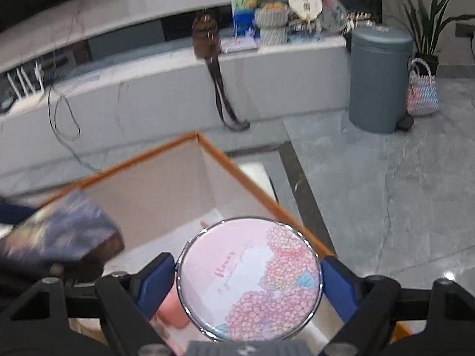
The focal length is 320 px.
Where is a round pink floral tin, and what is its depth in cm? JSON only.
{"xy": [249, 279], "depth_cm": 12.3}
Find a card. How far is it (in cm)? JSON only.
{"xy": [63, 231], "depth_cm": 17.6}
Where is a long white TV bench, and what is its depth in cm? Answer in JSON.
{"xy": [152, 91], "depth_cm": 121.9}
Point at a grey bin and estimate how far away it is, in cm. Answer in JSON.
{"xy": [378, 79], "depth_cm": 107.0}
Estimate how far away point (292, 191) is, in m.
1.011
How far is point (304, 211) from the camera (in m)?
0.942
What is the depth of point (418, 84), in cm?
119.9
